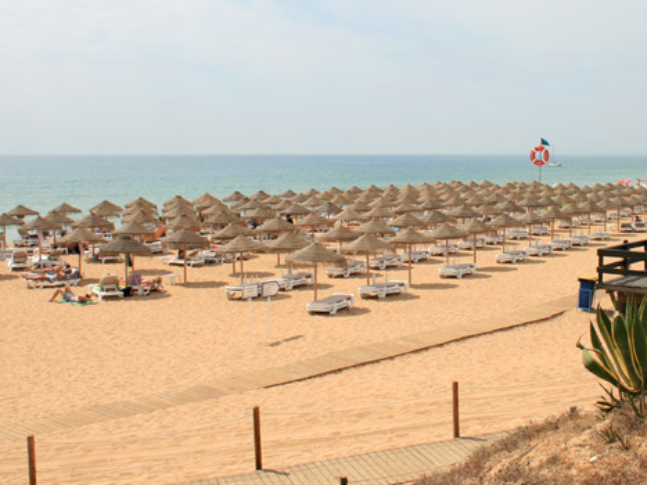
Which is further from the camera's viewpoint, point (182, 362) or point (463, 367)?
point (182, 362)

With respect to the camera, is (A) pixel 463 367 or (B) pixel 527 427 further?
(A) pixel 463 367

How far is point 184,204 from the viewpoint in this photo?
3605 cm

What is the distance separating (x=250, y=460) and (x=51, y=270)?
17014 millimetres

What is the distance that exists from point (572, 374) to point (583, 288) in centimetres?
468

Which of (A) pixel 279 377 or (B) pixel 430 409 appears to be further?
(A) pixel 279 377

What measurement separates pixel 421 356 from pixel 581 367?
271 cm

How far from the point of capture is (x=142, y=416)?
9.85 metres

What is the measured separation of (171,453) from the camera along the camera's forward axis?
8282 mm

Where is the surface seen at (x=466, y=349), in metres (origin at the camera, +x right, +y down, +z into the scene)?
(2.27, 1.71, 11.85)

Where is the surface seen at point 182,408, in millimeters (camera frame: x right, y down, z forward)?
(-1788, 2126, 10033)

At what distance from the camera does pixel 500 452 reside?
242 inches

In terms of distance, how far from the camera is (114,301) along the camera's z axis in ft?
62.8

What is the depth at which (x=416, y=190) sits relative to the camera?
38.9 meters

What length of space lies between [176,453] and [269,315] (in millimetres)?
8312

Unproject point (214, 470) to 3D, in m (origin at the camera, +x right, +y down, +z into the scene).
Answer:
(-1.05, 2.22, 7.57)

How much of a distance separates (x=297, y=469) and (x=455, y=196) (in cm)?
3100

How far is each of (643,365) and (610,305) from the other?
7660 millimetres

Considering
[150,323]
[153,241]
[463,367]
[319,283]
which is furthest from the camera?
[153,241]

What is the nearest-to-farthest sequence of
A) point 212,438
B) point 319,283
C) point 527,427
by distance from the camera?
point 527,427 → point 212,438 → point 319,283

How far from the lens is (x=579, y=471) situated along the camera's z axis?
16.8 feet

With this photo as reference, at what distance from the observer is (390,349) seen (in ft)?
39.7

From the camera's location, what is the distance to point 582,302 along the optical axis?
44.8 feet
